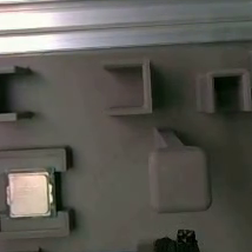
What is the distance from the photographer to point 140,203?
1.212ft

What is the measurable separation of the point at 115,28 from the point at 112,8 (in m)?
0.016

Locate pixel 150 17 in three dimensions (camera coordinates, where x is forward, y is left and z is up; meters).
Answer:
(0.365, -0.019, 0.087)

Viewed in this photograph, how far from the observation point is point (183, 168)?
0.739 feet

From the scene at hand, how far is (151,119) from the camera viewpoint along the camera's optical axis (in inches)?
14.34

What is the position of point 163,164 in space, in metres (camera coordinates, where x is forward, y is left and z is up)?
(0.225, -0.018, -0.018)

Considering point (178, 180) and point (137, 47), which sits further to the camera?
point (137, 47)

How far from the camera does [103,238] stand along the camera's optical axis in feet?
1.222

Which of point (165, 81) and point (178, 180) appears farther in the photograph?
point (165, 81)

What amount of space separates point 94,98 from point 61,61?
0.038 metres

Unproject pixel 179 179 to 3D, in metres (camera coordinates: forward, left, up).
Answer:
(0.225, -0.026, -0.025)

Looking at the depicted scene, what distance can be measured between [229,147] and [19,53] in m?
0.182

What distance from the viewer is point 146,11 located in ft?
1.197

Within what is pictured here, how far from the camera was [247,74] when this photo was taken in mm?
322

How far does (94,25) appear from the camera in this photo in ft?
1.206

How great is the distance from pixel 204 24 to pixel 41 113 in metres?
0.146

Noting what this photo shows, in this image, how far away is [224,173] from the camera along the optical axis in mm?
366

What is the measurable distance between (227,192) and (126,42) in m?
0.142

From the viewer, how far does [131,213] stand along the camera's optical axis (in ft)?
1.214

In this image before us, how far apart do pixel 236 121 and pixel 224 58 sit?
0.166ft
